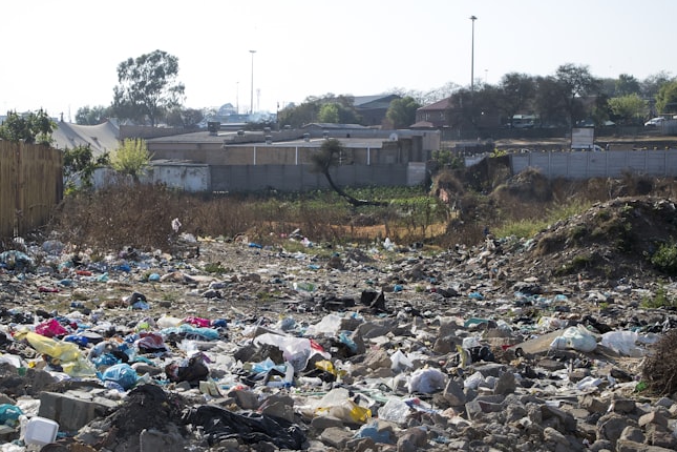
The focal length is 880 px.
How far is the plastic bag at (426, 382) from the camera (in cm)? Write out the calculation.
Endpoints: (407, 382), (446, 382)
Physical span ~ 27.8 cm
Span in the image = 446 - 407 = 39 px
Depth = focal length * physical span / span in the image = 880 * 27.8 / 39 = 627.3 cm
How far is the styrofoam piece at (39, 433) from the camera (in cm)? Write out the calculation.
Endpoints: (21, 431), (58, 431)
Physical span ~ 19.8 cm
Span in the image = 58 - 21 = 37 px
Depth = focal length * physical span / span in the image = 880 * 19.8 / 37 = 470.9 cm
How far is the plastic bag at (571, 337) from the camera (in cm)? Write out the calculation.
Endpoints: (552, 341), (597, 345)
Physical span ~ 39.2 cm
Span in the image = sqrt((597 - 552)**2 + (345 - 341)**2) = 45 px
Depth = focal length * physical span / span in the image = 880 * 39.2 / 45 = 766.6 cm
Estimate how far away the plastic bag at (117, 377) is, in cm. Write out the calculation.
Endpoints: (102, 371), (135, 386)
Physical span ~ 25.2 cm
Span in the image = sqrt((135 - 102)**2 + (386 - 371)**2) = 36 px
Depth = focal length * physical span / span in the image = 880 * 25.2 / 36 = 616.0 cm
